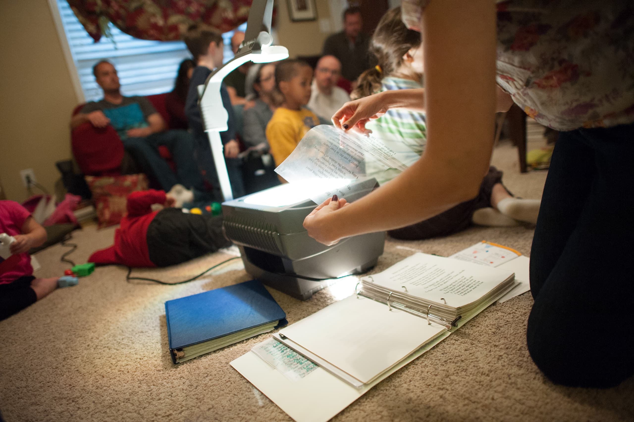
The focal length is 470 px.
Measure the straight-line distance from the power cord seen at (188, 280) to the white sock seen at (492, 218). In cm, please. Roughly is fine. Digits only.
98
Check if the blue binder seen at (219, 315) is closer to camera than the man wearing glasses seen at (327, 89).
yep
How far from the camera would you say the white sock seen at (492, 218) is? In cm, please. Roughly is fine. Digits only.
152
Depth reading at the open three-ring binder seen at (395, 316)? In cm, please. Roughly is fine. Digits only.
102
is pixel (46, 19) nearer to camera compared to pixel (185, 362)
nope
Which one's further back, pixel (237, 340) or the power cord seen at (188, 280)?
power cord seen at (188, 280)
